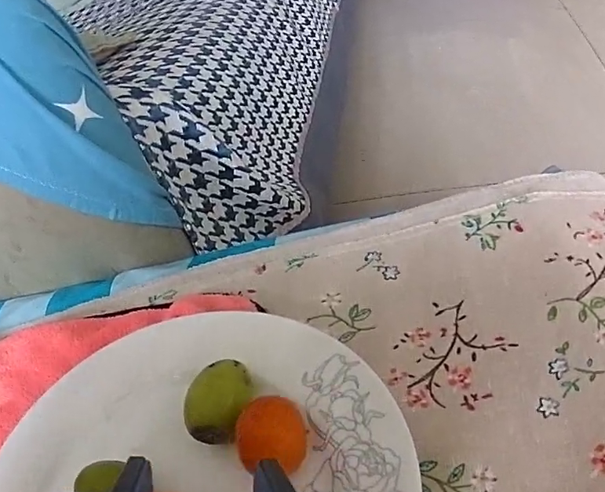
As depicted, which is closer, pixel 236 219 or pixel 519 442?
pixel 519 442

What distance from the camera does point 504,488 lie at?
0.20 m

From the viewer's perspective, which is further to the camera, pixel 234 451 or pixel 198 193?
pixel 198 193

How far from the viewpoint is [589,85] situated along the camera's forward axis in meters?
0.94

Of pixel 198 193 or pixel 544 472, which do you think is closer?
pixel 544 472

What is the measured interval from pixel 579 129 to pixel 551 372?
30.33 inches

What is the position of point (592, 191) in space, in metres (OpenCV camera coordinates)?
(0.161, -0.035, 0.296)

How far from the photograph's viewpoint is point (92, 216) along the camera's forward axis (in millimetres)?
353

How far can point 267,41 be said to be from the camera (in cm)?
68.1

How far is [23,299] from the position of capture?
40.2cm

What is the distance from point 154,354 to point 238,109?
0.34 metres

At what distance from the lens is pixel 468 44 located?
117.5 cm

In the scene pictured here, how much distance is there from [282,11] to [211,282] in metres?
0.56

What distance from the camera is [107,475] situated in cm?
20.9

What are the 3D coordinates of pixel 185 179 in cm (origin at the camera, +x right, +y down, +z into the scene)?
(-8.7, -5.1, 43.5)

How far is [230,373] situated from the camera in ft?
0.77

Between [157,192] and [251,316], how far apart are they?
5.65 inches
